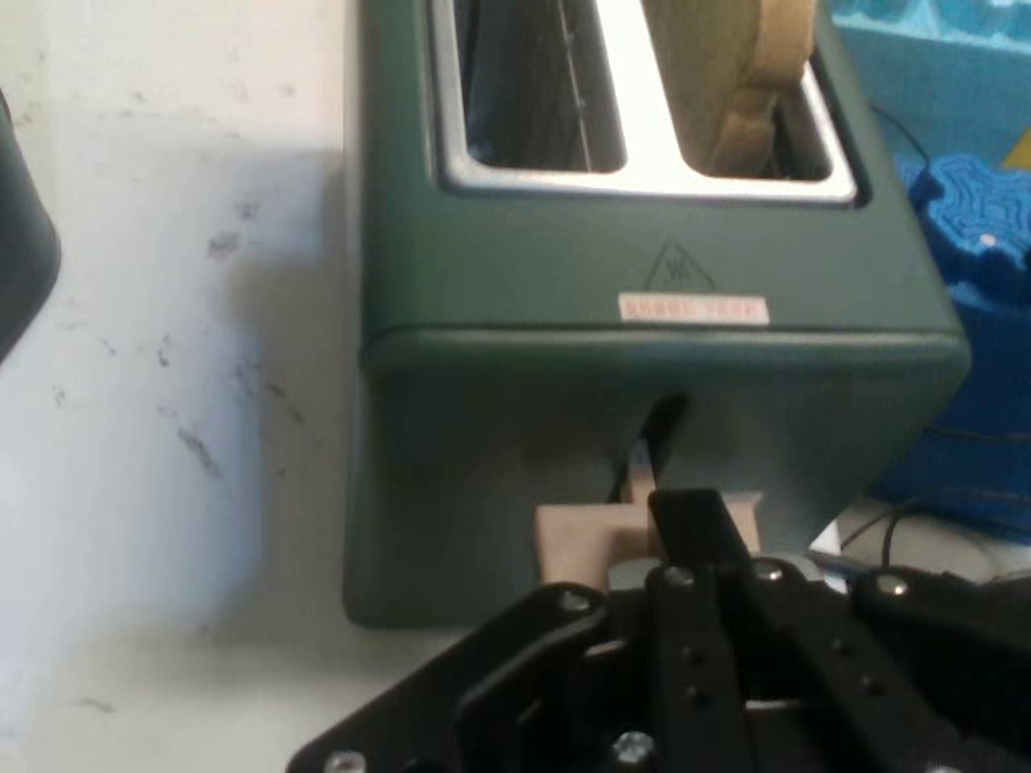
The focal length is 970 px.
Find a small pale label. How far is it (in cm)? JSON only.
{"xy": [691, 308], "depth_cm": 19.0}
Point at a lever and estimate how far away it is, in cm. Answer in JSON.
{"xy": [590, 546], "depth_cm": 18.0}
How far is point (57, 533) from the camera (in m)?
0.30
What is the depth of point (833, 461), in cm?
22.5
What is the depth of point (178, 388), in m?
0.34
